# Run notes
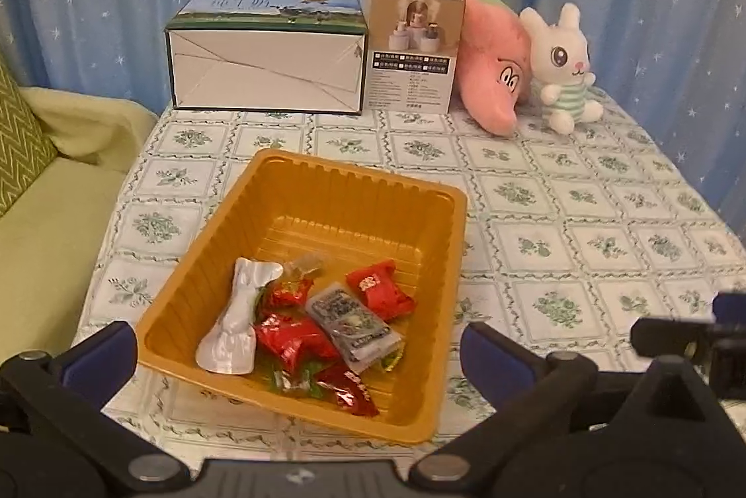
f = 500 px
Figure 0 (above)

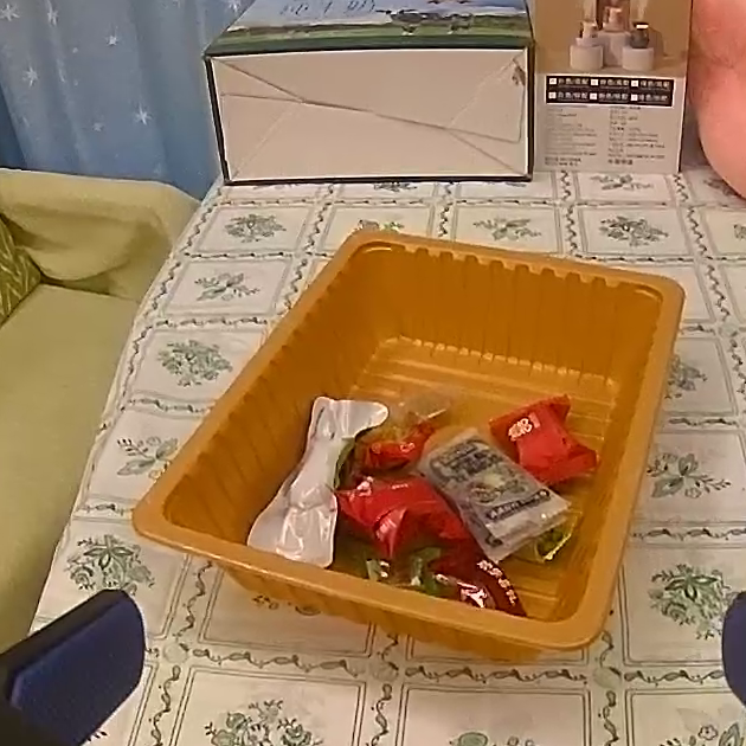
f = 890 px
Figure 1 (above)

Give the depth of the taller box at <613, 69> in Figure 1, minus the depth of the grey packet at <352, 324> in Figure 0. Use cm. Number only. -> 32.5
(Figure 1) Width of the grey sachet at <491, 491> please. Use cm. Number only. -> 4.0
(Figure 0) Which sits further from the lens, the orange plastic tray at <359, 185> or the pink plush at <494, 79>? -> pink plush
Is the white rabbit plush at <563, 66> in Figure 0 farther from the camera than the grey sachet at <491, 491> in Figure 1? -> yes
